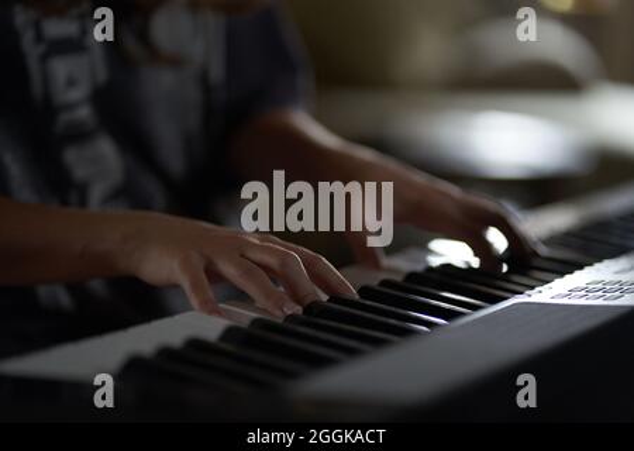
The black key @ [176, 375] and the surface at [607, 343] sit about 0.29 metres from each other.
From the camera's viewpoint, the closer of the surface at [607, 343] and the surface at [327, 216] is the surface at [607, 343].
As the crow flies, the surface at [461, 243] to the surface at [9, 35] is 0.39 metres.
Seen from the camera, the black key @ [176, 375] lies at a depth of 0.93 metres.
